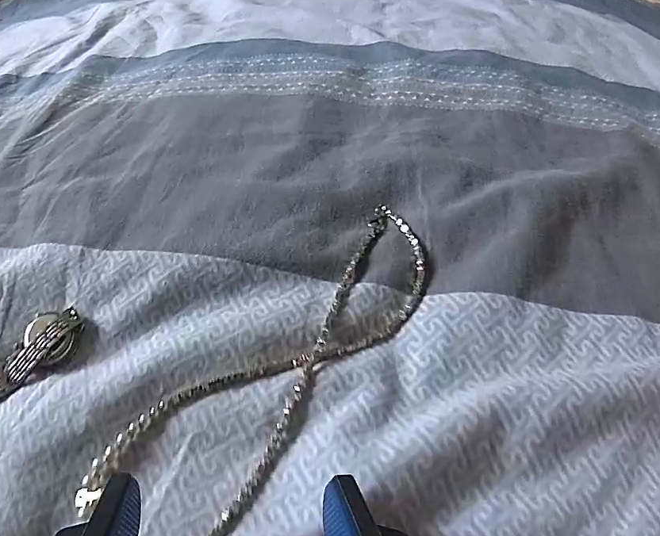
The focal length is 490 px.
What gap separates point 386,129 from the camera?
0.862 feet

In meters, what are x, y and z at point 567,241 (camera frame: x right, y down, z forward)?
(0.103, -0.015, 0.195)

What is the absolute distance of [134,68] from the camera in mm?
366

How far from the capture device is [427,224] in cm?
20.5

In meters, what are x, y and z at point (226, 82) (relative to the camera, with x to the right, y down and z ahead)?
(-0.065, -0.131, 0.319)

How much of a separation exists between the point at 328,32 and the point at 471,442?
1.220 feet

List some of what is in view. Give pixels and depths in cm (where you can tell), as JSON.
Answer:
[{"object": "silver watch", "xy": [14, 370], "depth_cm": 15.4}, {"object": "silver necklace", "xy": [308, 365]}]

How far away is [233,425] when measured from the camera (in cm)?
14.3

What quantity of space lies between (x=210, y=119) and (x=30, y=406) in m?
0.197

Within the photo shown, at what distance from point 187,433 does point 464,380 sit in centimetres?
9.0

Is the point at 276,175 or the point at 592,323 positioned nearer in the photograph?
the point at 592,323

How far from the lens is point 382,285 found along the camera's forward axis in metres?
0.182

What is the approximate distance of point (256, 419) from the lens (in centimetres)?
14.4

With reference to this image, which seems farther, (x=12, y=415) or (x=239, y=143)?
(x=239, y=143)

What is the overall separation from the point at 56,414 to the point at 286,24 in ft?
1.305

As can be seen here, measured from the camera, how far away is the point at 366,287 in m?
0.181

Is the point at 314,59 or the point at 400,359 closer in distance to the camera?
the point at 400,359

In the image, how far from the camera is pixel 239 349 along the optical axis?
0.531 feet
